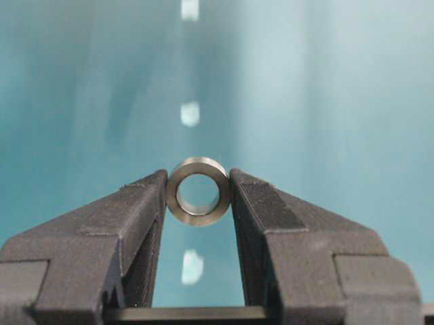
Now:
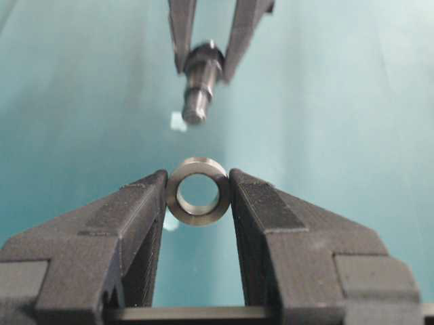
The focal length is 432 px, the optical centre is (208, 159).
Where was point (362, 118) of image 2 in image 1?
[388, 9]
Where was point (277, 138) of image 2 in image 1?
[301, 42]
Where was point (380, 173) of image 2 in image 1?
[407, 65]
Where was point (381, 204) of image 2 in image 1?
[407, 96]
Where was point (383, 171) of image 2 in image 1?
[409, 62]
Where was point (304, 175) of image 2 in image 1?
[329, 76]
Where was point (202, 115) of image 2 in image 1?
moved
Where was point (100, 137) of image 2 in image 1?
[134, 64]
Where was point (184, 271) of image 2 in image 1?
hidden
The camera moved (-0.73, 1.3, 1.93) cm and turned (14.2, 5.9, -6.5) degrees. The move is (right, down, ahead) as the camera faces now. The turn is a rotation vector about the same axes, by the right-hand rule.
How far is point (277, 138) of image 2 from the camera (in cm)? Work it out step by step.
Same point in image 1: (301, 42)
Lens distortion: small
Without the rotation = (301, 42) rotated by (-14.2, -5.9, 6.5) degrees = (259, 161)
Disparity in y = 161 - 138 = 23 px
Pixels from centre = 161 - 159 = 2 px
Depth = (focal length × move down - pixels from centre × move ahead) / disparity = (432 × 1.3 - 2 × 1.93) / 23 = (561.6 - 3.86) / 23 = 557.74 / 23 = 24.2 cm
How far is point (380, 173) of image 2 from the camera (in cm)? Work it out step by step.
Same point in image 1: (407, 65)
Lens distortion: small
Without the rotation = (407, 65) rotated by (-14.2, -5.9, 6.5) degrees = (355, 194)
Disparity in x = 355 - 380 = -25 px
Pixels from centre = 355 - 208 = 147 px
Depth = (focal length × move right - pixels from centre × move ahead) / disparity = (432 × (-0.73) - 147 × 1.93) / (-25) = (-315.36 - 283.71) / (-25) = -599.07 / (-25) = 24.0 cm
